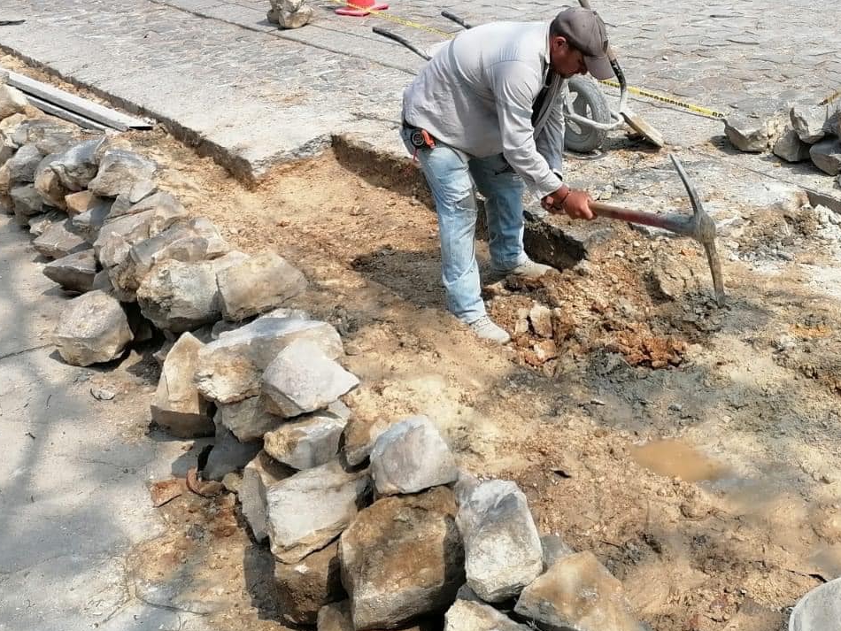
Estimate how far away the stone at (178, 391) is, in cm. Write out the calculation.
Edges: (184, 332), (198, 437)
True size ≈ 39.6 cm
Size in pixels = √((198 − 184)² + (437 − 332)²) = 106 px
Focal length ≈ 1040 px
Depth = focal length × true size / size in pixels = 1040 × 39.6 / 106 = 388.5 cm
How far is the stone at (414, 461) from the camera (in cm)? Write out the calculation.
Edges: (369, 467), (457, 467)
True size ≈ 24.8 cm
Size in pixels = 457 − 369 = 88 px
Depth = focal length × true size / size in pixels = 1040 × 24.8 / 88 = 293.1 cm
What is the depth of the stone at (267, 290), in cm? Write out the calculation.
Edges: (217, 286), (307, 286)
True size ≈ 36.2 cm
Size in pixels = 307 − 217 = 90 px
Depth = focal length × true size / size in pixels = 1040 × 36.2 / 90 = 418.3 cm
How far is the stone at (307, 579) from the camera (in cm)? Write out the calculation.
Edges: (311, 553), (311, 625)
True size ≈ 20.6 cm
Size in pixels = 625 − 553 = 72 px
Depth = focal length × true size / size in pixels = 1040 × 20.6 / 72 = 297.6 cm
